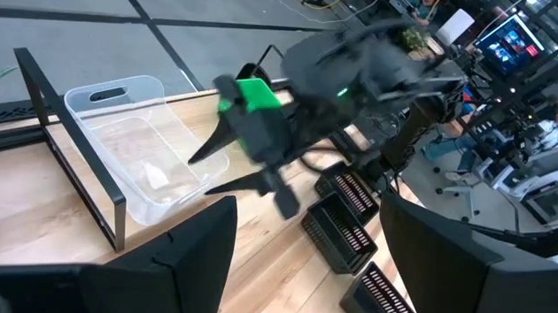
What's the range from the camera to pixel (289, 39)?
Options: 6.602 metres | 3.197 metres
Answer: 3.197 metres
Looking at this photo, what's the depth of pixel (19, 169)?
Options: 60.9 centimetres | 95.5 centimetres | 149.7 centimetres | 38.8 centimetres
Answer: 38.8 centimetres
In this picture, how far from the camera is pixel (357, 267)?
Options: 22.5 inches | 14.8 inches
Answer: 22.5 inches
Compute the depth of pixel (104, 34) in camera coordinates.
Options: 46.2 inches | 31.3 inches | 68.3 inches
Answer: 68.3 inches
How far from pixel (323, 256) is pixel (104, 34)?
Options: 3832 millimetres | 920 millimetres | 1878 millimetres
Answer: 1878 millimetres
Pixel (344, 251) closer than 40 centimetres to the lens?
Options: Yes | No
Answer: No
